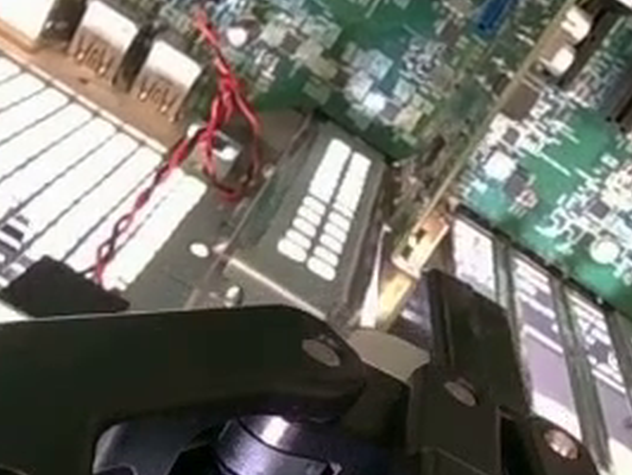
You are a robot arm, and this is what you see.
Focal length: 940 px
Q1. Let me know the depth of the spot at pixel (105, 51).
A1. 25.1 cm

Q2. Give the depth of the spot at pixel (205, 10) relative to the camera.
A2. 25.7 cm

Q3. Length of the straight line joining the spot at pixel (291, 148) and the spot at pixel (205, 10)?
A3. 4.9 cm

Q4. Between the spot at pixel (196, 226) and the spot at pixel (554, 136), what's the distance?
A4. 10.5 cm

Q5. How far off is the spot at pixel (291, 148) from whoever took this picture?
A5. 23.4 cm

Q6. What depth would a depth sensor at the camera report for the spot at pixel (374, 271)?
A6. 19.6 cm

